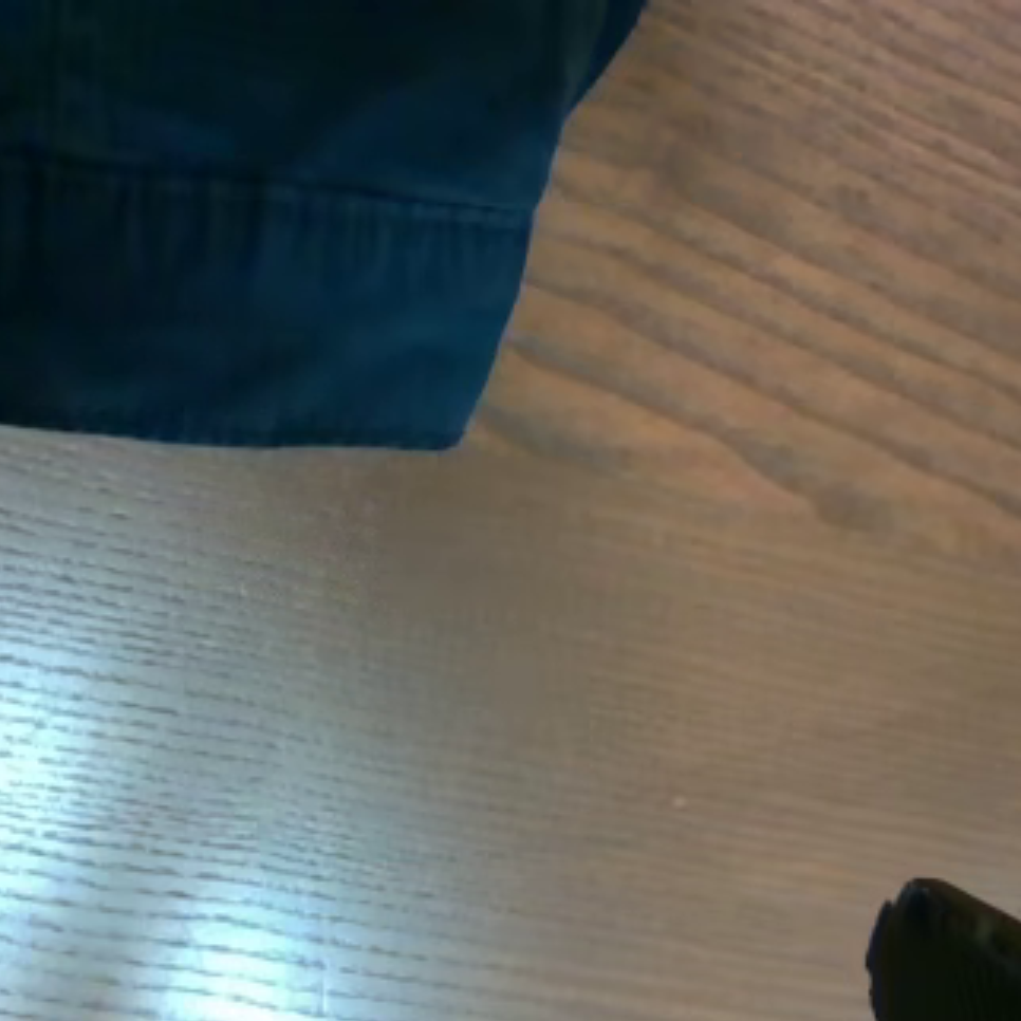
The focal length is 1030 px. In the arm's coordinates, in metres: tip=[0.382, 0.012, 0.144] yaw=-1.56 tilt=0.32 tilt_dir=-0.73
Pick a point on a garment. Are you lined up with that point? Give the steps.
Garment: at (93, 217)
Where the gripper would land: (245, 575)
Offset right in the image ≈ -0.026 m
Offset up in the image ≈ 0.070 m
Image right, in the arm's axes = (cos(yaw), sin(yaw)) = (cos(-1.56), sin(-1.56)) = (0.011, -1.000)
Image up, in the arm's axes = (-sin(yaw), cos(yaw)) = (1.000, 0.011)
Move = offset right × image right + offset up × image up = -0.026 × (0.011, -1.000) + 0.070 × (1.000, 0.011) = (0.070, 0.027) m
New position = tip + move = (0.382, 0.012) + (0.070, 0.027) = (0.452, 0.039) m
Distance to move = √(0.070² + 0.027²) = 0.075 m
Lined up (within 0.02 m)? 0.075 ≥ 0.02, so no
